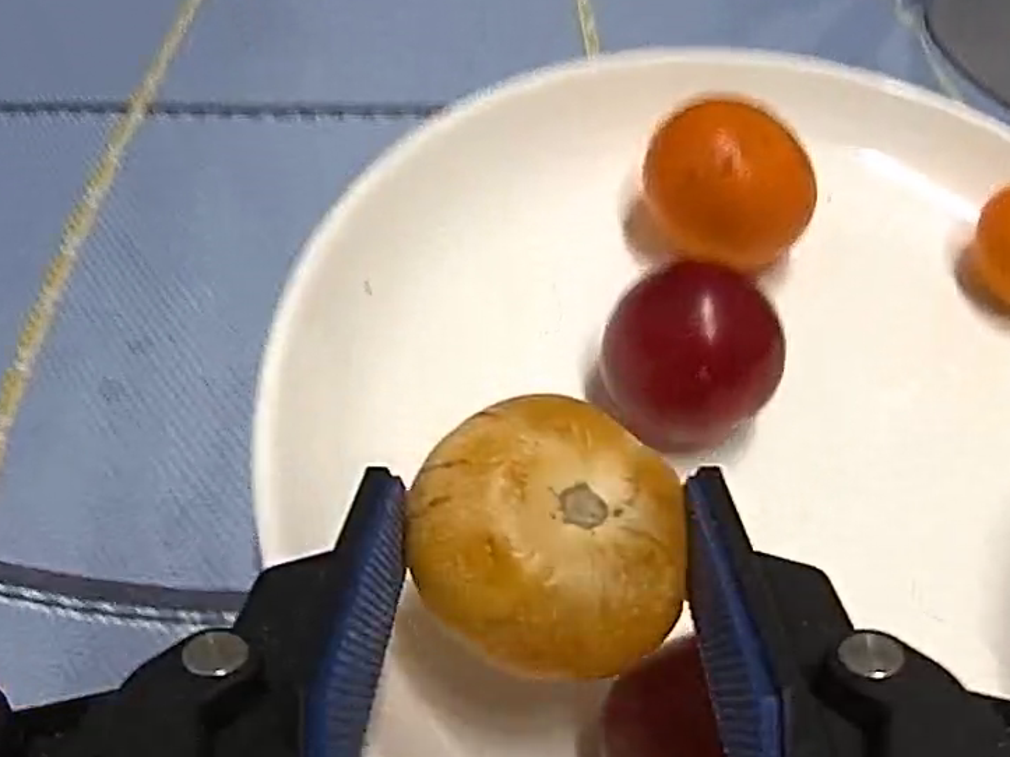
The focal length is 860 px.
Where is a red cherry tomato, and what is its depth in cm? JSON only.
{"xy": [694, 341], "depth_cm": 16.3}
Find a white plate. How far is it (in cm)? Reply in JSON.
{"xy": [974, 474], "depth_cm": 18.6}
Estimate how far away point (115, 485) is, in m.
0.169
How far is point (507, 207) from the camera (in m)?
0.216
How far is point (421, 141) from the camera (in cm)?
20.2
